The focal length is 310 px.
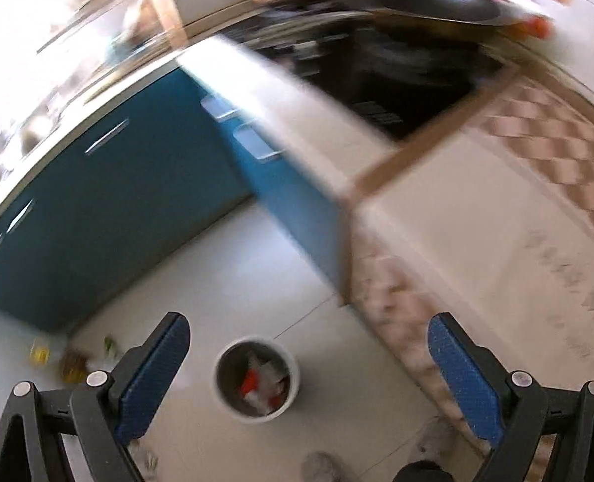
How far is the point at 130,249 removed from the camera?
3.390ft

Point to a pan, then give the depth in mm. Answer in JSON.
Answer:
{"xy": [424, 9], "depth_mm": 395}

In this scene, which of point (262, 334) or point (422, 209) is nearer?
point (422, 209)

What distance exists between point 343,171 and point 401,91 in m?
0.198

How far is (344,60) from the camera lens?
482 millimetres

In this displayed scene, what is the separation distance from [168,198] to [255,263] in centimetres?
40.0

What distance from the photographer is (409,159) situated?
35.1cm

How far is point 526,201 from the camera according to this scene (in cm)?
29.6

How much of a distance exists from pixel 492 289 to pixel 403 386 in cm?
69.6

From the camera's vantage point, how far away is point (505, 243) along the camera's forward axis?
10.96 inches

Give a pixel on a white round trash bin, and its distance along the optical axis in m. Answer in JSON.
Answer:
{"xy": [257, 378], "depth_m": 0.730}

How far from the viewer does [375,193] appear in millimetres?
336

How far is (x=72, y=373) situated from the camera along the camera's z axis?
2.881 ft

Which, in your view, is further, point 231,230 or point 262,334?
point 231,230

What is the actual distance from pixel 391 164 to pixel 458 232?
0.120 m

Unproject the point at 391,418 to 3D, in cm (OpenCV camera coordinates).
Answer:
(28.7, 55.1, 77.2)

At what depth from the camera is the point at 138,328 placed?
106.6 cm

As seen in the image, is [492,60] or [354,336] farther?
[354,336]

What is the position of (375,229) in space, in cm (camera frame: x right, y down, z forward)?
(9.2, -1.3, 34.3)
